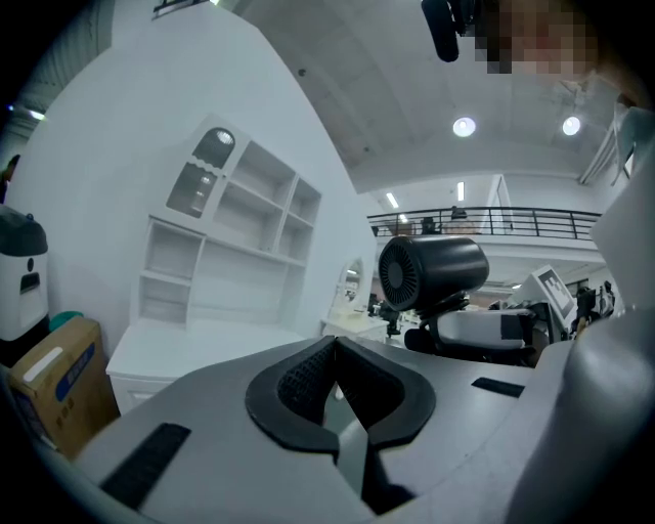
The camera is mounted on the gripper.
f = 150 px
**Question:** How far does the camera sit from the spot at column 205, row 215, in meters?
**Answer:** 0.614 meters

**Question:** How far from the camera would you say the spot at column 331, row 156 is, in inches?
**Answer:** 63.9 inches

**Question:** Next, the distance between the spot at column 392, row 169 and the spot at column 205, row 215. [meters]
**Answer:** 5.521 meters

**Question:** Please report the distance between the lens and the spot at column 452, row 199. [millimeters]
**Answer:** 4586 millimeters

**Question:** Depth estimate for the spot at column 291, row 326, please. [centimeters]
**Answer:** 110.9 centimeters

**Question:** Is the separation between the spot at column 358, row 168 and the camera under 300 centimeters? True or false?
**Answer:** False

